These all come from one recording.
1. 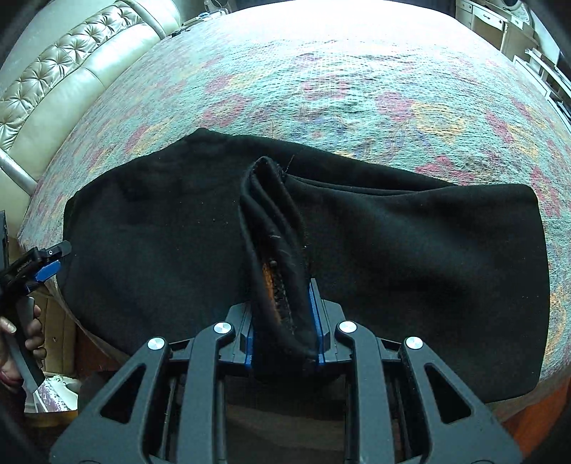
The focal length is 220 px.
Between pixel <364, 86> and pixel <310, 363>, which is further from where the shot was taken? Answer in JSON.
{"value": "pixel <364, 86>"}
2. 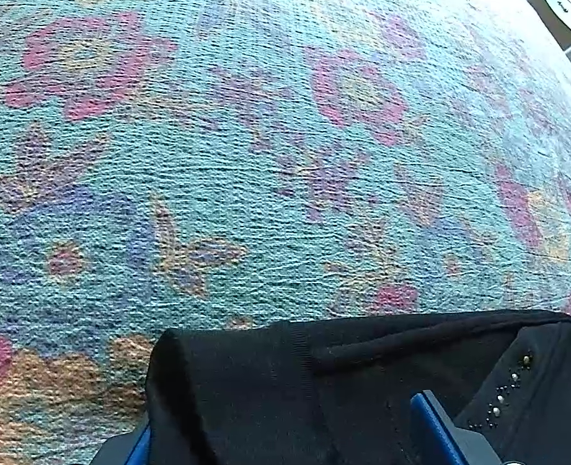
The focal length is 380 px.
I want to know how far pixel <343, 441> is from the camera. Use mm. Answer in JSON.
{"value_mm": 113}
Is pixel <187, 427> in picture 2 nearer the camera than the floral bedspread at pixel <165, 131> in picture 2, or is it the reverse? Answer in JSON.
{"value": "pixel <187, 427> in picture 2"}
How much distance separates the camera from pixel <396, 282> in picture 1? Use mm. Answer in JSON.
{"value_mm": 135}
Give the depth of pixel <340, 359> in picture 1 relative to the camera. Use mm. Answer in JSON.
{"value_mm": 68}
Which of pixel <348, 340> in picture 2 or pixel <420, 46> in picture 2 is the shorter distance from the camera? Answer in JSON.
{"value": "pixel <348, 340> in picture 2"}
